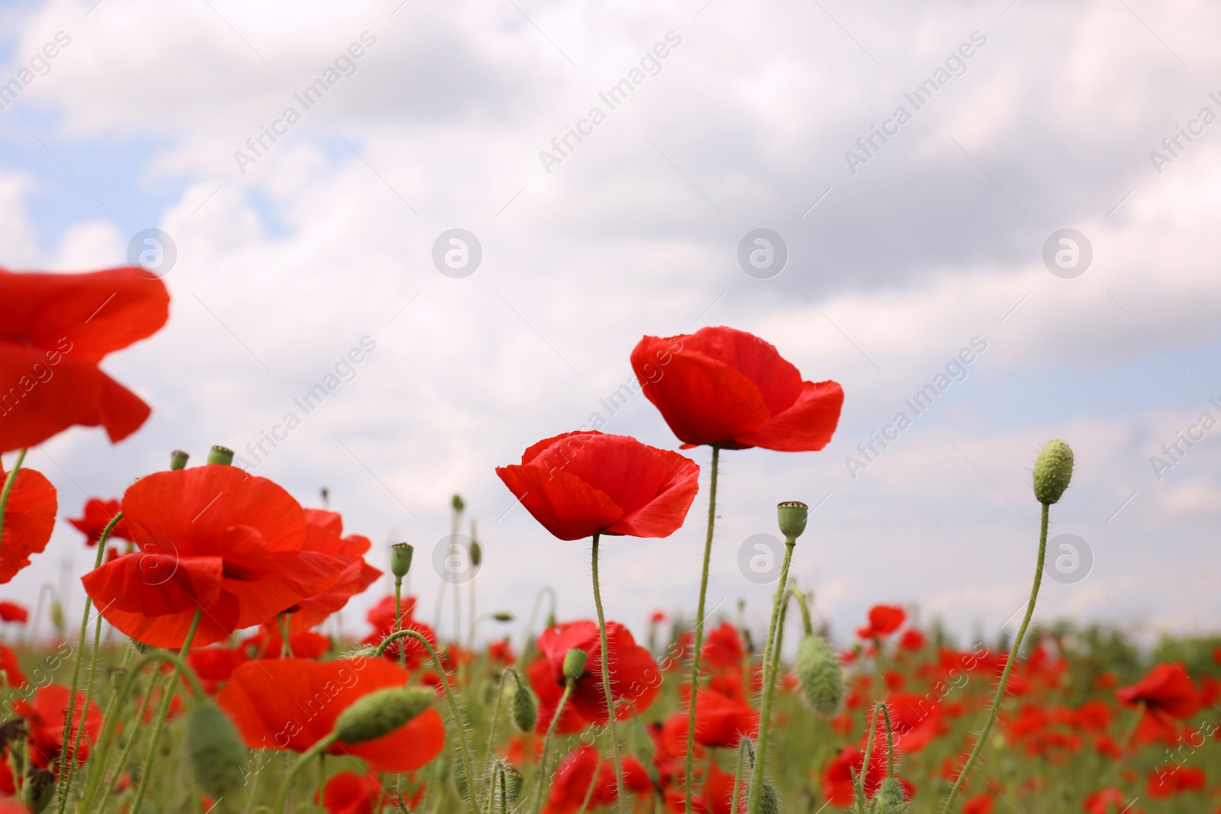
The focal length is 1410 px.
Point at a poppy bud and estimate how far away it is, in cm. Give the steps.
Pixel: (215, 751)
Edges: (203, 701), (225, 797)
Span in the image = √((225 − 203)² + (797 − 701)²) = 98 px
Actual span ≈ 2.2 cm
Depth = focal length × actual span / span in the image = 1410 × 2.2 / 98 = 31.7 cm
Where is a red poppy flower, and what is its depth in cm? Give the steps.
Pixel: (207, 557)
Edges: (85, 586), (305, 532)
Span in the image = √((305 − 85)² + (586 − 532)²) = 227 px
Actual span ≈ 6.8 cm
Depth = focal length × actual span / span in the image = 1410 × 6.8 / 227 = 42.2 cm
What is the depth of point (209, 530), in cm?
41.7
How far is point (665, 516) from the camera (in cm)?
46.7
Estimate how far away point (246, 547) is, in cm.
41.3
